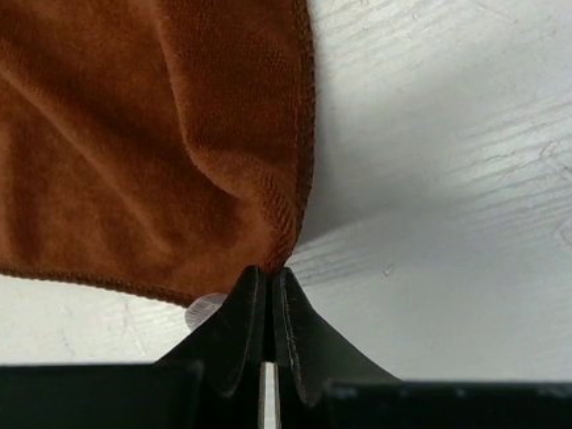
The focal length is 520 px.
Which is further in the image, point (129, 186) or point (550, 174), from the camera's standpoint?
point (129, 186)

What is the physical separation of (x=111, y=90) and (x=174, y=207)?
49mm

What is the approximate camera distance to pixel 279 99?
0.171m

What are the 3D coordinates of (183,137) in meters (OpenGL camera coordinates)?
(-0.035, 0.026, -0.176)

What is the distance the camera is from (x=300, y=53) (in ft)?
0.541

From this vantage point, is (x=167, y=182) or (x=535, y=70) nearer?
(x=535, y=70)

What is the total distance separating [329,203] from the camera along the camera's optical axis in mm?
178

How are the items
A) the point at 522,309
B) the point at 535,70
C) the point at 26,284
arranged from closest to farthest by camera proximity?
the point at 535,70 → the point at 522,309 → the point at 26,284

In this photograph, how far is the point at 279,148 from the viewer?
17.5cm

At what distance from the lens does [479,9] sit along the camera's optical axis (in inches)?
5.87

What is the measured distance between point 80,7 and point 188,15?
0.045 metres

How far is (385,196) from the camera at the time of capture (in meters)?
0.172

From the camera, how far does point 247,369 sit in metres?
0.077

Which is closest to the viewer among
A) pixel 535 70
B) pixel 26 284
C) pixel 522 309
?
pixel 535 70

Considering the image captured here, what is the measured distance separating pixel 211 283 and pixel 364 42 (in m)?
0.106

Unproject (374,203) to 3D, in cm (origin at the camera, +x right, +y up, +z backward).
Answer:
(2.9, 0.4, -17.4)

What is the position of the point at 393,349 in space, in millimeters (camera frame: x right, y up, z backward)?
(39, -49, -188)

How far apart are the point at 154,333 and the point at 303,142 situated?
0.345ft

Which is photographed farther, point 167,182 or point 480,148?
point 167,182

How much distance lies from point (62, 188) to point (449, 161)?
150mm

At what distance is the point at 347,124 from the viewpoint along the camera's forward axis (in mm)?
169

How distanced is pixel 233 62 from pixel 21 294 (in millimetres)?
147

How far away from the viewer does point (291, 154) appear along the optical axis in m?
0.175
